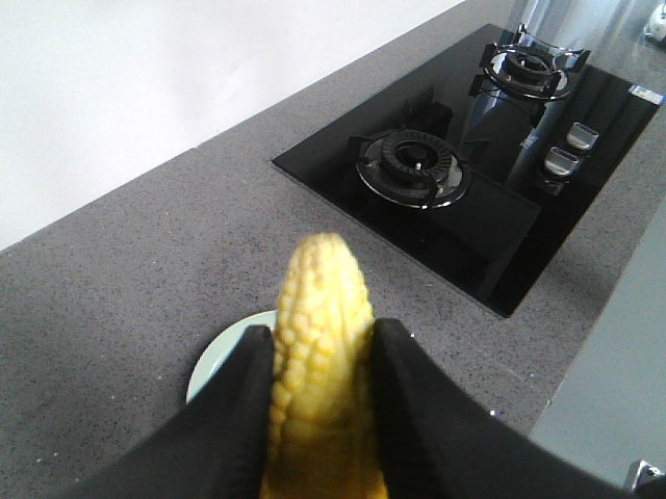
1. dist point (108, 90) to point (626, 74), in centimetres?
About 98.2 centimetres.
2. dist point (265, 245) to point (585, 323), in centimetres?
About 40.1 centimetres.
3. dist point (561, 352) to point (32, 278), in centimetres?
About 61.4 centimetres.
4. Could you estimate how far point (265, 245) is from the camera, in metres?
About 0.660 metres.
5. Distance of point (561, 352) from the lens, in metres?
About 0.594 metres.
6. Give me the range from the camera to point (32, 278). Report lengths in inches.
About 23.6 inches.
